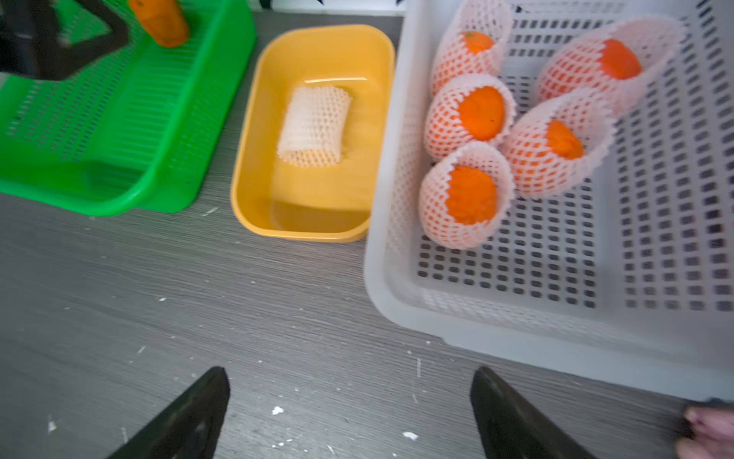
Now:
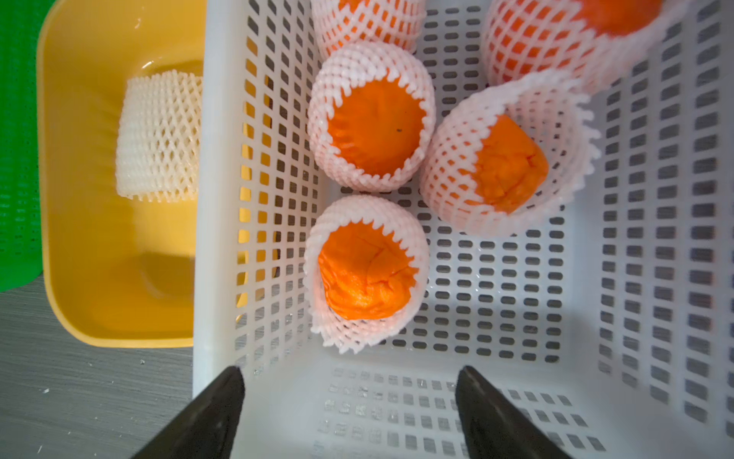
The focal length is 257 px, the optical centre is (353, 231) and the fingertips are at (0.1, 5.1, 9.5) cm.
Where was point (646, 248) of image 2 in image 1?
[651, 217]
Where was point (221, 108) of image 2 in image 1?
[404, 90]
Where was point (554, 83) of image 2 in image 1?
[589, 94]
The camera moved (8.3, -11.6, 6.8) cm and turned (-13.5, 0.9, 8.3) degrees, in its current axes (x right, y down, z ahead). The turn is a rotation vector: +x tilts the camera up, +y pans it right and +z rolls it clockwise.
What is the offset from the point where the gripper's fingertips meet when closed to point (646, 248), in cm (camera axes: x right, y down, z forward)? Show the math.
In image 1: (651, 217)
Lens distortion: small
Without the rotation = (651, 217) rotated by (13.5, -0.9, -8.3) degrees = (650, 110)
Disparity in y = 110 - 248 = -138 px
Pixels from centre = 110 - 231 = -121 px
Depth = (focal length · move down - pixels from centre · move ahead) / disparity = (257 · (-11.6) - (-121) · 6.8) / (-138) = (-2981.2 - (-822.8)) / (-138) = -2158.4 / (-138) = 15.6 cm
Right of the camera = (x - centre x) · depth / focal length = (646 - 353) · 15.6 / 257 = 17.8 cm
Down from the camera = (y - centre y) · depth / focal length = (248 - 231) · 15.6 / 257 = 1.0 cm
Offset = (right, down, depth) - fingertips = (17.8, 1.0, 15.6) - (0.1, 5.1, 9.5) = (17.7, -4.1, 6.1) cm
Between the fingers? no
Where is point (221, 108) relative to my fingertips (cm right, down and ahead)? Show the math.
In image 1: (404, 90)
Lens distortion: small
Without the rotation = (404, 90) rotated by (13.5, -0.9, -8.3) degrees = (379, -9)
Disparity in x = 379 - 221 = 158 px
Pixels from centre = 379 - 353 = 26 px
Depth = (focal length · move right - pixels from centre · move ahead) / disparity = (257 · 8.3 - 26 · 6.8) / 158 = (2133.1 - 176.8) / 158 = 1956.3 / 158 = 12.4 cm
Right of the camera ≈ -6.4 cm
Down from the camera ≈ -5.5 cm
Offset = (right, down, depth) - fingertips = (-6.4, -5.5, 12.4) - (0.1, 5.1, 9.5) = (-6.5, -10.6, 2.9) cm
Between the fingers? no
